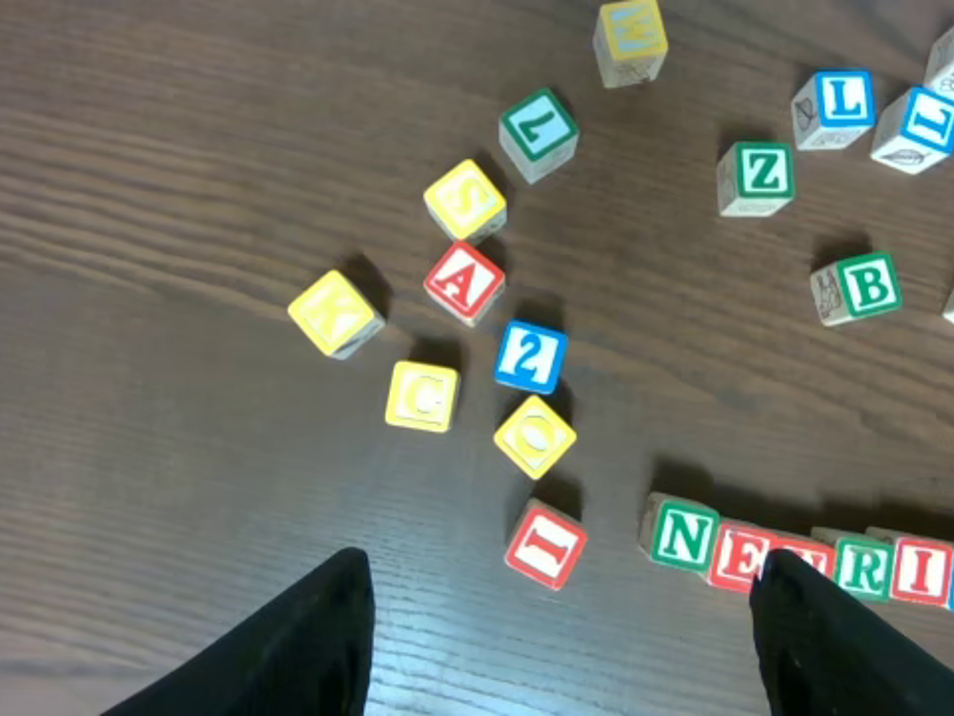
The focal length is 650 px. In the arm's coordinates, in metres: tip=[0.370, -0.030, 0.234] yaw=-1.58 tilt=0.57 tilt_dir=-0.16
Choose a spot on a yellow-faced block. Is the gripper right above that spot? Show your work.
Yellow-faced block: at (535, 438)
Where the gripper would land: (510, 474)
Error right in the image ≈ 0.011 m
Error up in the image ≈ 0.019 m
Image right, in the arm's axes = (cos(yaw), sin(yaw)) = (cos(-1.58), sin(-1.58)) = (-0.009, -1.000)
Image up, in the arm's axes = (-sin(yaw), cos(yaw)) = (1.000, -0.009)
Move = error right * image right + error up * image up = 0.011 * (-0.009, -1.000) + 0.019 * (1.000, -0.009) = (0.019, -0.011) m
Goal = tip + move = (0.370, -0.030) + (0.019, -0.011) = (0.389, -0.041) m
Length of the move = sqrt(0.019^2 + (-0.011)^2) = 0.022 m
Lined up (within 0.02 m)? 0.022 >= 0.02, so no
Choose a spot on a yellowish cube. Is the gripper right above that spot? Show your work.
Yellowish cube: at (464, 197)
Where the gripper would land: (510, 474)
Error right in the image ≈ -0.026 m
Error up in the image ≈ 0.136 m
Image right, in the arm's axes = (cos(yaw), sin(yaw)) = (cos(-1.58), sin(-1.58)) = (-0.009, -1.000)
Image up, in the arm's axes = (-sin(yaw), cos(yaw)) = (1.000, -0.009)
Move = error right * image right + error up * image up = -0.026 * (-0.009, -1.000) + 0.136 * (1.000, -0.009) = (0.136, 0.025) m
Goal = tip + move = (0.370, -0.030) + (0.136, 0.025) = (0.506, -0.005) m
Length of the move = sqrt(0.136^2 + 0.025^2) = 0.138 m
Lined up (within 0.02 m)? 0.138 >= 0.02, so no
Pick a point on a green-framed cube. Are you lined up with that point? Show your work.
Green-framed cube: at (756, 166)
Where the gripper would land: (510, 474)
Error right in the image ≈ 0.121 m
Error up in the image ≈ 0.157 m
Image right, in the arm's axes = (cos(yaw), sin(yaw)) = (cos(-1.58), sin(-1.58)) = (-0.009, -1.000)
Image up, in the arm's axes = (-sin(yaw), cos(yaw)) = (1.000, -0.009)
Move = error right * image right + error up * image up = 0.121 * (-0.009, -1.000) + 0.157 * (1.000, -0.009) = (0.156, -0.122) m
Goal = tip + move = (0.370, -0.030) + (0.156, -0.122) = (0.526, -0.152) m
Length of the move = sqrt(0.156^2 + (-0.122)^2) = 0.198 m
Lined up (within 0.02 m)? 0.198 >= 0.02, so no
